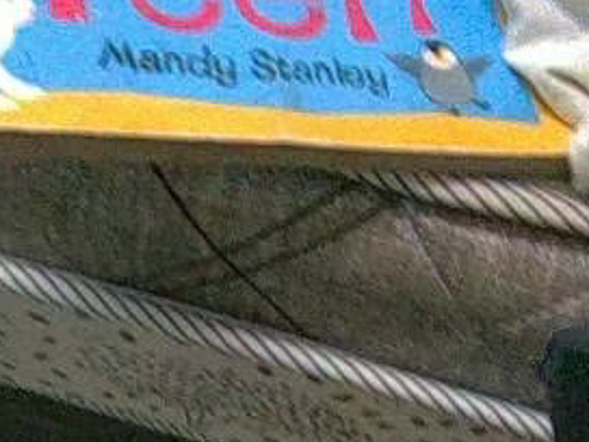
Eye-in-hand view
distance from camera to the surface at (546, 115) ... 170mm.
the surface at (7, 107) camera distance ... 151mm.
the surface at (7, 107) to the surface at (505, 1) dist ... 91mm.
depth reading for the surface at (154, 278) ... 202mm.
